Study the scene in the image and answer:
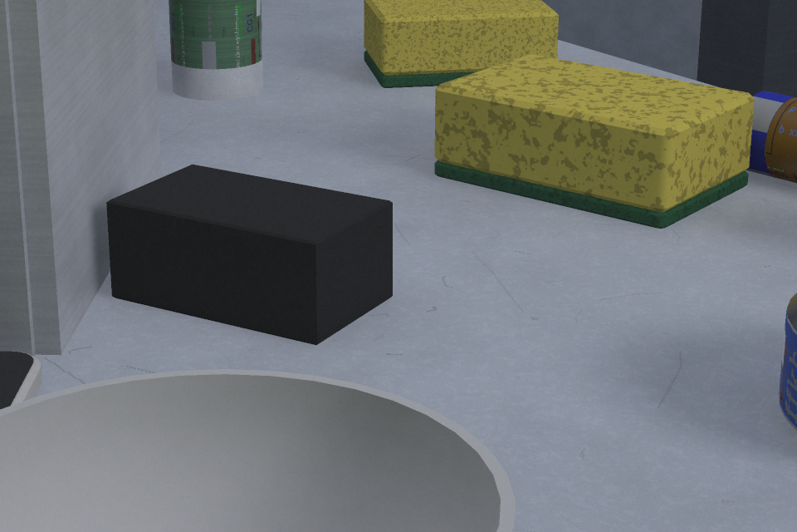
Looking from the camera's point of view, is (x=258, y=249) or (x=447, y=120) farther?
(x=447, y=120)

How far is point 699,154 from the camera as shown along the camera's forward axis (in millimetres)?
641

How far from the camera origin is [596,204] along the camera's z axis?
2.122 ft

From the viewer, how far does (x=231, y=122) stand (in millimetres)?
766

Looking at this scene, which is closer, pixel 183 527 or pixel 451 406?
pixel 183 527

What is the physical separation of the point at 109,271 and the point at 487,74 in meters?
0.190

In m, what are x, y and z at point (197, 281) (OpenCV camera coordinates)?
(-0.064, 0.005, 0.545)

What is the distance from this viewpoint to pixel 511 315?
0.554m

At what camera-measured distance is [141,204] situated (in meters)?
0.550

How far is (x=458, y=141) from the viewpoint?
67.9 centimetres

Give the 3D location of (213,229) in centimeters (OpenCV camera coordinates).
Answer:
(-5.8, -1.2, 53.5)

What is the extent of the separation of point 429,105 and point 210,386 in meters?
0.402

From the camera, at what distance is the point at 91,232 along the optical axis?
1.839ft

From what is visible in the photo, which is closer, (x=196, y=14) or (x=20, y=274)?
(x=20, y=274)

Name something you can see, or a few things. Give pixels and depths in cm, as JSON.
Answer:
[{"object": "sponge", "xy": [594, 138], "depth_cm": 63.9}]

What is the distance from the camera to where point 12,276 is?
1.673 ft

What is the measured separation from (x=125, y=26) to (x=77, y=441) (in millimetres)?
244

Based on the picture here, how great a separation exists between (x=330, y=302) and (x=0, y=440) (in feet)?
0.532
